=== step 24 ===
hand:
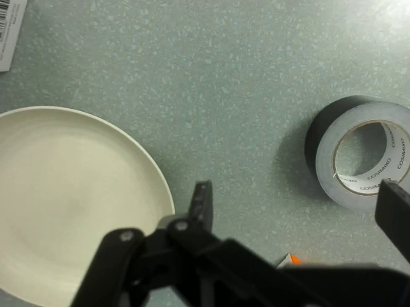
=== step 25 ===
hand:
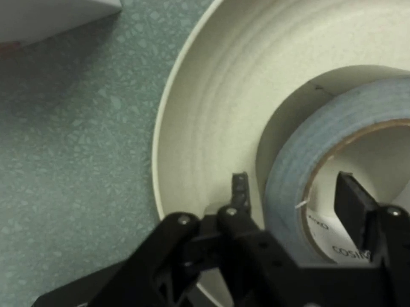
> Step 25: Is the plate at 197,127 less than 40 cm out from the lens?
Yes
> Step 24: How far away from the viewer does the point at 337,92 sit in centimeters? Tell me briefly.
I'd say 33.6 cm.
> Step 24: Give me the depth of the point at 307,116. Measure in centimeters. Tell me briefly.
About 34.6 cm from the camera.
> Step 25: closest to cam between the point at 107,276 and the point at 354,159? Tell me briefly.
Looks like the point at 354,159.
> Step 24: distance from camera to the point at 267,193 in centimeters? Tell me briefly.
Roughly 37.7 cm.
